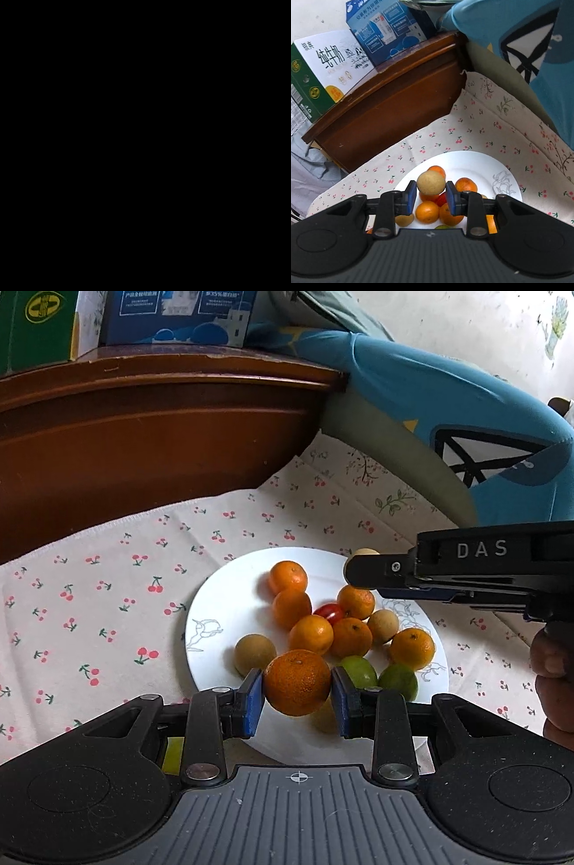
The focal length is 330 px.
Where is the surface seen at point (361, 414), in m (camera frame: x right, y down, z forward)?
(0.087, -0.196, 0.352)

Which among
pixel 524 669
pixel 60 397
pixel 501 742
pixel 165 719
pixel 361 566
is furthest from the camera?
pixel 524 669

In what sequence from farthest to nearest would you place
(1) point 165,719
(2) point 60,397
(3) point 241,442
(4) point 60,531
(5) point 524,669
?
(3) point 241,442 > (4) point 60,531 > (5) point 524,669 > (2) point 60,397 > (1) point 165,719

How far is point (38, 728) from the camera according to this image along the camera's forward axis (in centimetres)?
14.6

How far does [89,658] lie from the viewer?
0.195m

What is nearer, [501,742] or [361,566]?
[501,742]

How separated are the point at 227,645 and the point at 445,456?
0.852ft

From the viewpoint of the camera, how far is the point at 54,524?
288mm

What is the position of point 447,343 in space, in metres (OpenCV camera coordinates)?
(0.529, -0.808, 0.811)

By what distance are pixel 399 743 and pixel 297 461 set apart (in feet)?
1.240

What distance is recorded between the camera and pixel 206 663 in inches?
8.01

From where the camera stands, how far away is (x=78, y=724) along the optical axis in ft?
0.521

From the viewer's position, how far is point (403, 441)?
0.315 meters

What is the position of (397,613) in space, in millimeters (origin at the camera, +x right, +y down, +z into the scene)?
(99, 31, 283)

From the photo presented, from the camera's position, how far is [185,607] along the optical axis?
24.9 cm

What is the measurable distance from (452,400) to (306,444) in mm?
206

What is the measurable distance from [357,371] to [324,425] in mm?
93

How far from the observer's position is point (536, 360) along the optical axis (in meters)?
1.053

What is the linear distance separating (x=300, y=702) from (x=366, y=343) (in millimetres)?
398

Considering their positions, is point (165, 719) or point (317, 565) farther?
point (317, 565)

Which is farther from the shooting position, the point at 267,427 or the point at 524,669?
the point at 267,427

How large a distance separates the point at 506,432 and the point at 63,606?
1.303ft

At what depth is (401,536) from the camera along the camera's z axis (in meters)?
0.330
